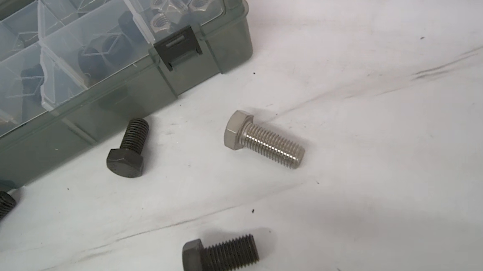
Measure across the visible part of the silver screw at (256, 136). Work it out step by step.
Actual span ≈ 5.0 cm
Opposite edges: (226, 126), (304, 152)
Apparent span = √((304 - 226)² + (152 - 126)²) = 82 px
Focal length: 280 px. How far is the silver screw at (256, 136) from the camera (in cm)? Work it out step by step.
Distance = focal length · actual span / apparent span = 280 · 5.0 / 82 = 17.1 cm
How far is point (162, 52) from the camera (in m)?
0.18
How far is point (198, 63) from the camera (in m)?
0.21
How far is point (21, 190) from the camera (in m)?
0.24
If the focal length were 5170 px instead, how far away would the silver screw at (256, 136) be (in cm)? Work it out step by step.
Distance = focal length · actual span / apparent span = 5170 · 5.0 / 82 = 315.2 cm
